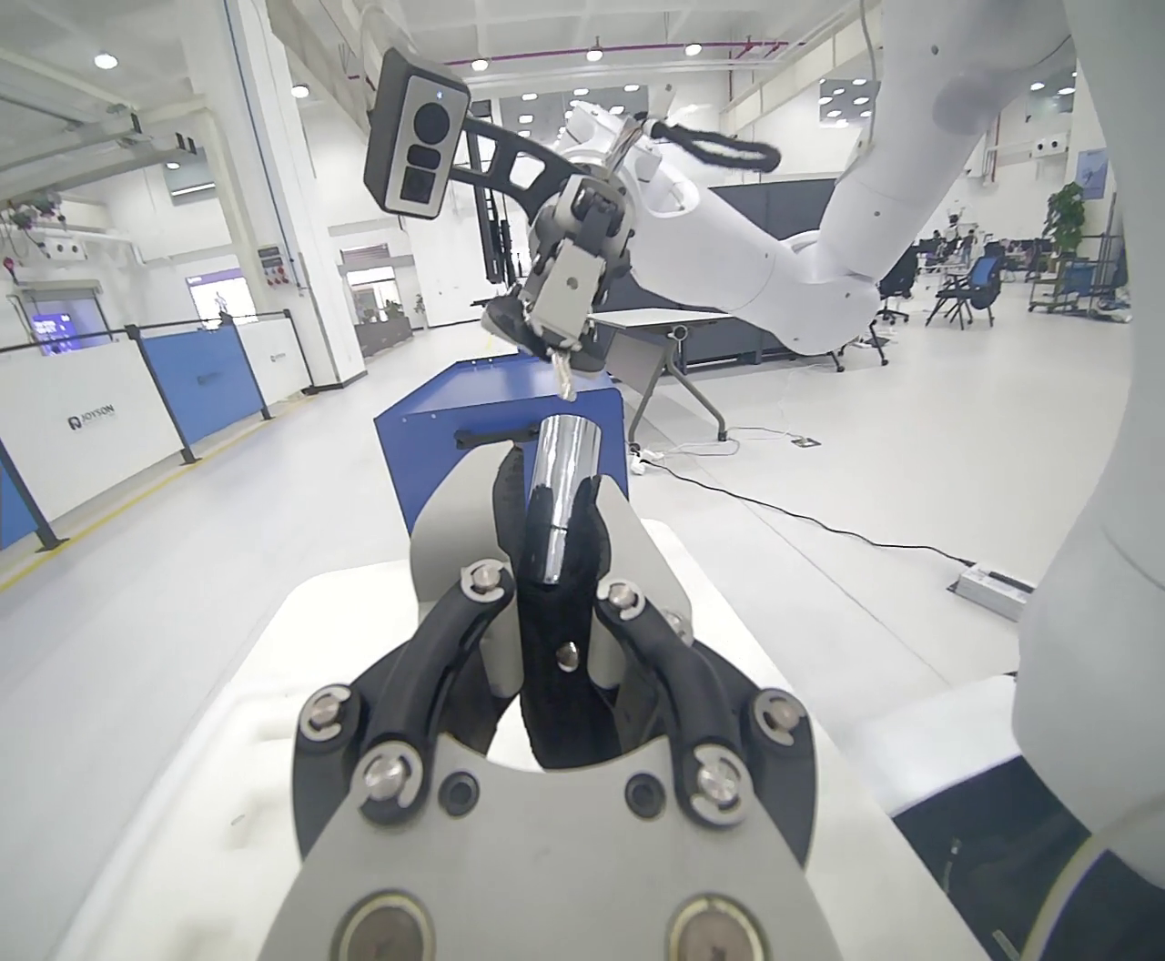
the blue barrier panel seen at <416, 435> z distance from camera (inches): 28.1
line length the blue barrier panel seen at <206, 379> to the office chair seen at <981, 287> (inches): 317.7
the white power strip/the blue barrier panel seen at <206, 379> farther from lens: blue barrier panel
